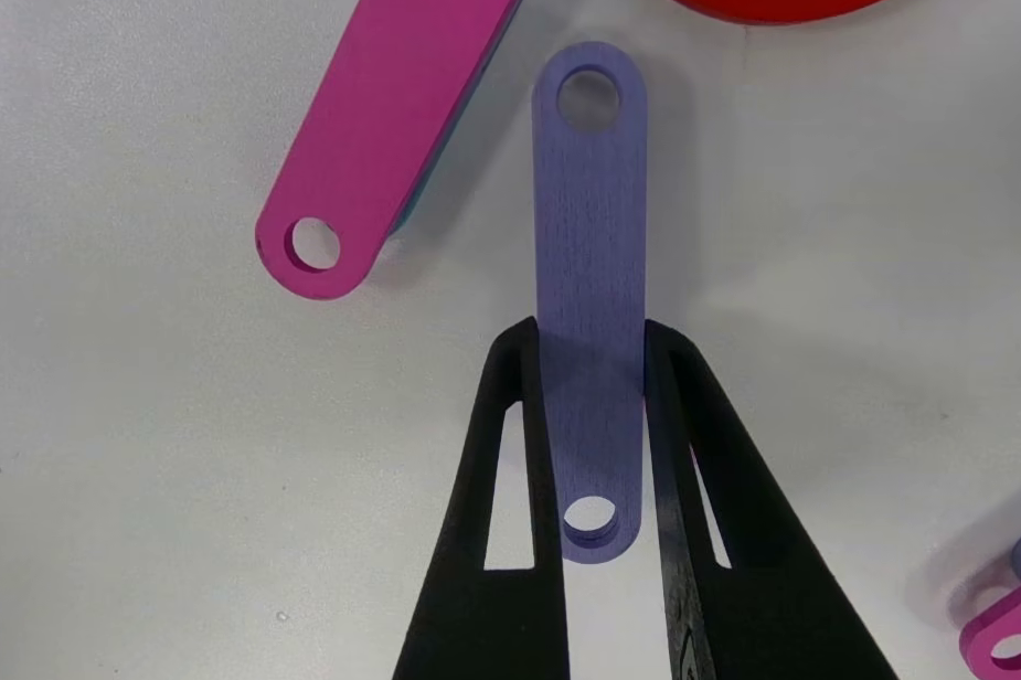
Input: Any idea how wide the purple strip at (589, 221) is, in cm?
Output: 1.7 centimetres
Input: Measure the purple strip at (589, 221) for me, longest side. (Unit: cm)
Output: 8.8 centimetres
Input: In this picture, how far from the camera is the purple strip at (589, 221), in cm?
Output: 11.1 centimetres
Input: The pink strip at (381, 124) to the purple strip at (589, 221), how far, in cm?
Output: 3.7 centimetres
